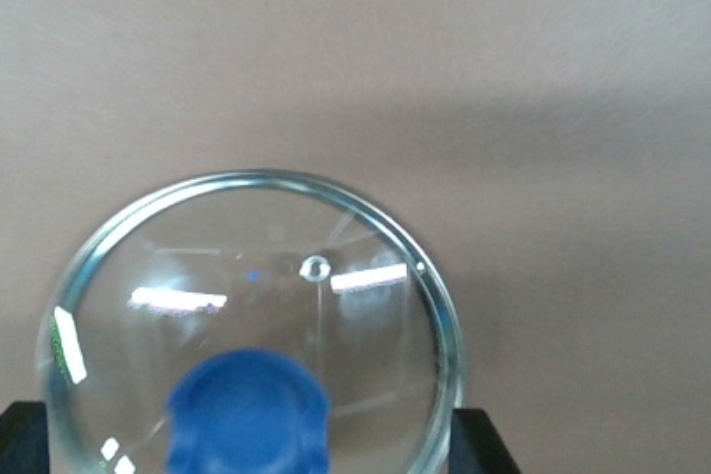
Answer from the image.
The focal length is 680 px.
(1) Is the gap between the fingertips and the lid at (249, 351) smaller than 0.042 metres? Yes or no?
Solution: no
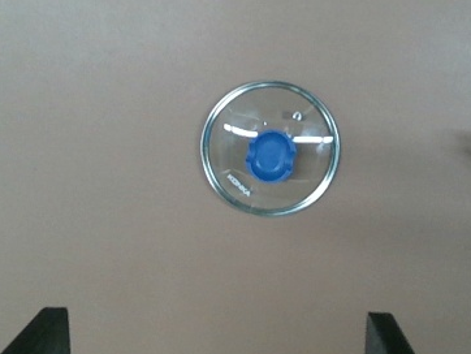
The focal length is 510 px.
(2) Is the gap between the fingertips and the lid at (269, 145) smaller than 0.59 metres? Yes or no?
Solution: yes
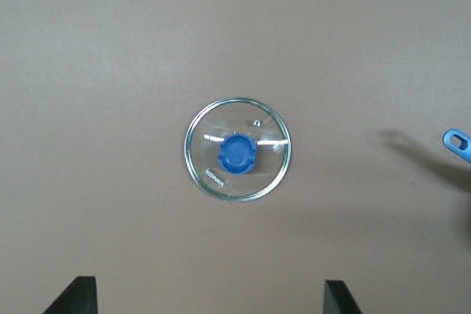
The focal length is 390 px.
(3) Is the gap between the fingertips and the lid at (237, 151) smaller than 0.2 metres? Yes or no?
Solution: no
